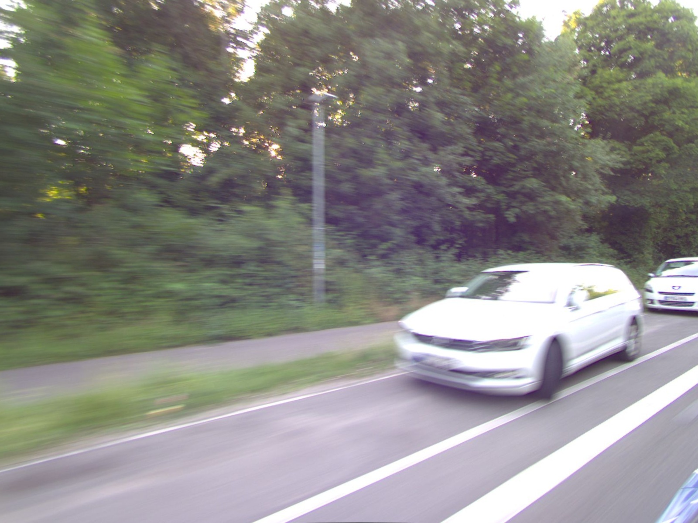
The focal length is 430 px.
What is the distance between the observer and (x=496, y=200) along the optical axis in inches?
728

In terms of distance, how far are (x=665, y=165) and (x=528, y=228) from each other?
10519 millimetres

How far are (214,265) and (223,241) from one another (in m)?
0.71

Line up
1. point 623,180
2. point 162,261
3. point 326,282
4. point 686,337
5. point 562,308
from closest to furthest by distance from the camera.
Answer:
1. point 562,308
2. point 686,337
3. point 162,261
4. point 326,282
5. point 623,180

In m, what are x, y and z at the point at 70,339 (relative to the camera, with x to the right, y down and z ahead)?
(-4.43, 1.20, 7.05)

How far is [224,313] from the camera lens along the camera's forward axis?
8.85m

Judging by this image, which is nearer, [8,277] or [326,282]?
[8,277]

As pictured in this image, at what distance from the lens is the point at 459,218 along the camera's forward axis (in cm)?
1805

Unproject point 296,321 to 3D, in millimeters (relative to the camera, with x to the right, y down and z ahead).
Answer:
(-1187, 1316, 9949)

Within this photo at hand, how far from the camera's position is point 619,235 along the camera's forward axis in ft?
95.8

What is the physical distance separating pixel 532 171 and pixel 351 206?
11952 mm

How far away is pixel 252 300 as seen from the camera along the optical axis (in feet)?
32.3

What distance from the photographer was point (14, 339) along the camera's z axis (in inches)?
284

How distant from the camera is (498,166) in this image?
20082mm

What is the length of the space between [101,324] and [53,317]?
775 millimetres

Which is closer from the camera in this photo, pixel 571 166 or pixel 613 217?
pixel 571 166

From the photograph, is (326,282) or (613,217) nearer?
(326,282)

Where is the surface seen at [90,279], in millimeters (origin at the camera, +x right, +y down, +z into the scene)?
(-4965, 332, 8474)

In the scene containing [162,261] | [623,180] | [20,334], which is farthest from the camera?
[623,180]

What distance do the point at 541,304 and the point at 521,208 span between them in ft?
48.6

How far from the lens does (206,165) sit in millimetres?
15863

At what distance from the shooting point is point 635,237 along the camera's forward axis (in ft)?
94.1

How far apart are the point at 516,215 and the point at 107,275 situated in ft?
59.1
